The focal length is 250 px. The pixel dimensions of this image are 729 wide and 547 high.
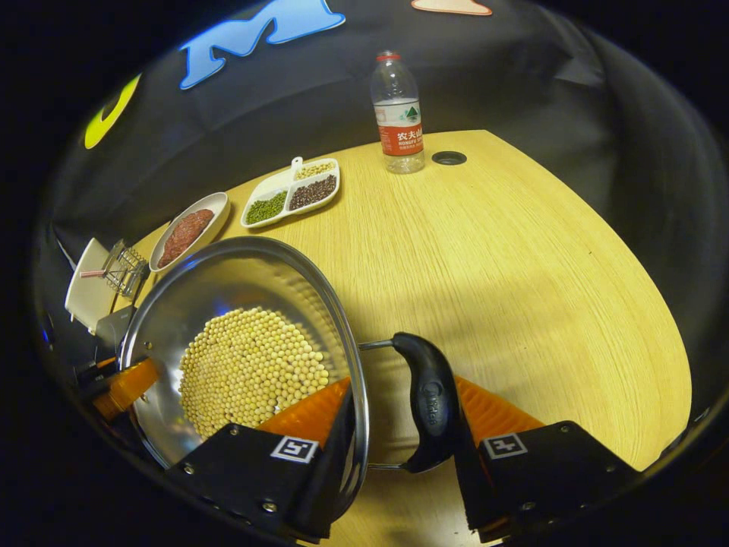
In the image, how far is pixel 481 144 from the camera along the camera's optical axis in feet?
1.139

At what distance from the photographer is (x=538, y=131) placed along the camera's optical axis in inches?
13.84

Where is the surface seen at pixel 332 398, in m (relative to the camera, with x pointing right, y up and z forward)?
(-0.018, -0.072, 0.109)

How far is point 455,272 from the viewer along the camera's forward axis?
0.197 m

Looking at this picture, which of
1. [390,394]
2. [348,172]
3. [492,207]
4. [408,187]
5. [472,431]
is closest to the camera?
[472,431]

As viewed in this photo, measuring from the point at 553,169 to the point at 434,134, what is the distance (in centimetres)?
31.3

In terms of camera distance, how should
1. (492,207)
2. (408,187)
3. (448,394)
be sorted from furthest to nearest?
(408,187), (492,207), (448,394)

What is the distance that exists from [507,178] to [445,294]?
0.226 meters

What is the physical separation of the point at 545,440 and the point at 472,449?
0.027 metres

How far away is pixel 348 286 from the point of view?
0.718 ft

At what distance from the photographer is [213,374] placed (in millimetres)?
183

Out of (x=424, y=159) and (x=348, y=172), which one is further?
(x=348, y=172)

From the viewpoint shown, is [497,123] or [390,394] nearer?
[390,394]

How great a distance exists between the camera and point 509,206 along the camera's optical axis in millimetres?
232

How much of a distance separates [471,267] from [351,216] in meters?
0.158

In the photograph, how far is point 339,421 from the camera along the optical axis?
8.9cm

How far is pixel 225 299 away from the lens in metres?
0.217

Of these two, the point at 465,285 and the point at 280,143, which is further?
the point at 280,143

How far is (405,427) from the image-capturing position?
130 millimetres

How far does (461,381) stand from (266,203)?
36.7cm

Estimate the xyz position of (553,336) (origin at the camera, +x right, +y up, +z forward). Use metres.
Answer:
(0.139, -0.054, 0.136)

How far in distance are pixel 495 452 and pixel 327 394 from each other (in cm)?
8.9

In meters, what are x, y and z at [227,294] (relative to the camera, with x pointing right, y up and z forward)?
(-0.137, -0.022, 0.214)
